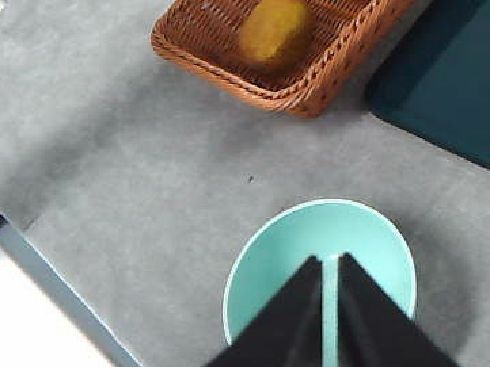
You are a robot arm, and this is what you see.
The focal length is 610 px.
After mirroring the image top-to-bottom, on which side of the gripper, left or right, would the golden oval fruit sit? Format: JSON
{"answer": "left"}
From the camera's perspective, if the gripper moves sideways to knock the golden oval fruit aside, is the gripper side closest to the golden oval fruit its right or left? Format: JSON
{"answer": "left"}
